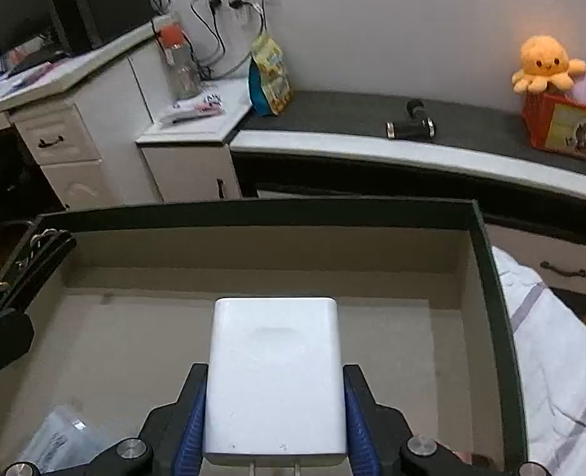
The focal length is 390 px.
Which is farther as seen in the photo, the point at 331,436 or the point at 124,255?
the point at 124,255

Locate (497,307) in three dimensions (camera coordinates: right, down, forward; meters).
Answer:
(0.087, 0.027, 0.146)

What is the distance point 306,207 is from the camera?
0.205 metres

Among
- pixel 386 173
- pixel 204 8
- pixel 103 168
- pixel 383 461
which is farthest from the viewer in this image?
pixel 204 8

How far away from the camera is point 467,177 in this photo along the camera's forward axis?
0.817 m

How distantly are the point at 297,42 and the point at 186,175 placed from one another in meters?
0.537

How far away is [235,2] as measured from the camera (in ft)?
3.389

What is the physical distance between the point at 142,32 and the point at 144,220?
1.051 m

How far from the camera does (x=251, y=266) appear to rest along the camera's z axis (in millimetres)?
232

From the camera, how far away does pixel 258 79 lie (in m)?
1.020

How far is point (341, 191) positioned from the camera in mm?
976

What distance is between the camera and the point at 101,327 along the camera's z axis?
0.730ft

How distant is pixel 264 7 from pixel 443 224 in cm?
111.4

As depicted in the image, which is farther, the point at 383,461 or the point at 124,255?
the point at 124,255

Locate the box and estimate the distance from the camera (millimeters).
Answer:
[500,327], 140 millimeters

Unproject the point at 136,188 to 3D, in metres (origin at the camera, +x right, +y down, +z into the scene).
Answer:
(-0.473, -0.158, 1.101)

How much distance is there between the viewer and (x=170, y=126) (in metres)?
1.073

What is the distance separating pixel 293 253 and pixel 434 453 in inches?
6.27
